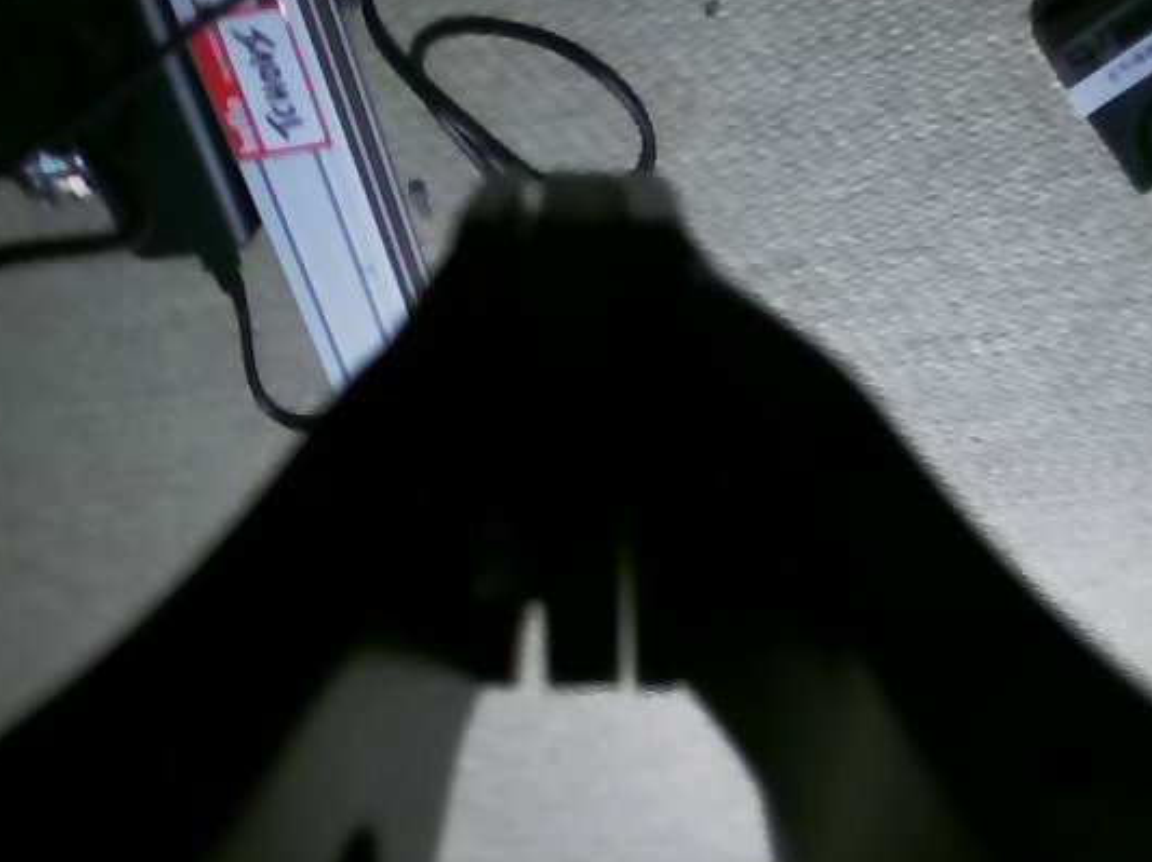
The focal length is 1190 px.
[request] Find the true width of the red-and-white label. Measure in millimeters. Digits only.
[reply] 54
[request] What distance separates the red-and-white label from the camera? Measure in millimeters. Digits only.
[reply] 576
